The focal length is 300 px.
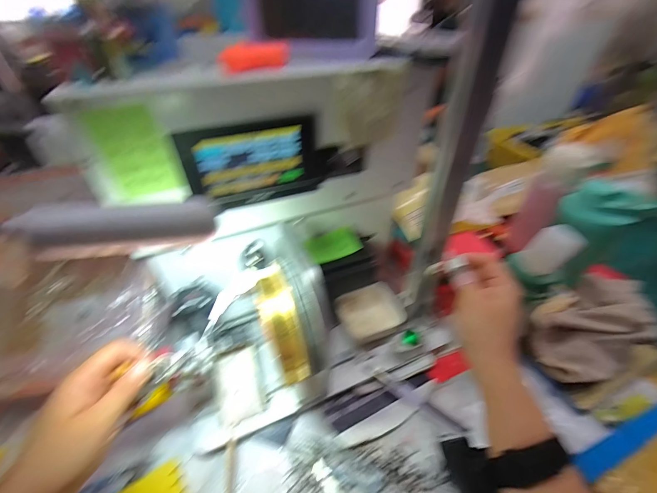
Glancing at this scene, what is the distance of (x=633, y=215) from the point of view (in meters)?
0.420

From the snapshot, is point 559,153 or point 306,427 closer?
point 306,427

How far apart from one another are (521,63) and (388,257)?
1.314 m

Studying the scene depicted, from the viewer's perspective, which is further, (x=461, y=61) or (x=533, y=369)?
(x=533, y=369)

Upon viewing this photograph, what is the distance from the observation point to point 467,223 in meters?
0.428

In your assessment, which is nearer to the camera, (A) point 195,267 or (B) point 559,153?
(A) point 195,267

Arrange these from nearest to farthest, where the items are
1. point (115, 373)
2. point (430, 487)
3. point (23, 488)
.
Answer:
point (23, 488) → point (115, 373) → point (430, 487)

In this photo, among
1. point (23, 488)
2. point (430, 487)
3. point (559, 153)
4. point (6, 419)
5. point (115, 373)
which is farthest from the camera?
point (559, 153)

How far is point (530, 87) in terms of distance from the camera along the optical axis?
1.295 metres

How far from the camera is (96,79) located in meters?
0.235

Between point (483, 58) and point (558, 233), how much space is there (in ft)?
0.692

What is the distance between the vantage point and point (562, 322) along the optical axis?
1.299 ft

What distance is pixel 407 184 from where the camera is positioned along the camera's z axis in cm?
38.8

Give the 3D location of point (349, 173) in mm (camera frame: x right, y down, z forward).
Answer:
(25, -86, 352)

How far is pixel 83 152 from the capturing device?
245 mm

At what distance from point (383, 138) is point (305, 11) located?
0.147 metres

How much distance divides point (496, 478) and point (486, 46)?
371 mm

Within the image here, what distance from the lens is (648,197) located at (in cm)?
63.7

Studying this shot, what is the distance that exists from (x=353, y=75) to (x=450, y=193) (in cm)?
15.3

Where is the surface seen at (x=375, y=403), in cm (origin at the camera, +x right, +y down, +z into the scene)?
(5.8, 19.6, 37.3)

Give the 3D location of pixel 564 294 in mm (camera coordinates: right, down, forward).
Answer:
(386, 78, 487)

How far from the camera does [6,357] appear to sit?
352 mm

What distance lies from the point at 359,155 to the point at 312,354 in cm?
21.9
